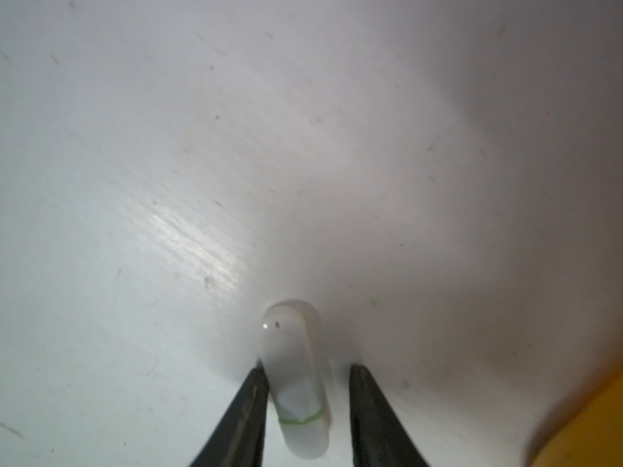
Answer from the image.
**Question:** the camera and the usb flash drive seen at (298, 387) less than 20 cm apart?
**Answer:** yes

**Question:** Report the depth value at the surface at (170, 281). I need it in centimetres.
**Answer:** approximately 8.1 cm

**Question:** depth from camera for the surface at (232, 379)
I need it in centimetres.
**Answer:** approximately 9.2 cm

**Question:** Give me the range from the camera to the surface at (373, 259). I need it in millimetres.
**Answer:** approximately 81 mm

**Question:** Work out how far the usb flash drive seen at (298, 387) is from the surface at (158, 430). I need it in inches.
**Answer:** approximately 2.3 in

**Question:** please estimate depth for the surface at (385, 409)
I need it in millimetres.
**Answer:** approximately 72 mm

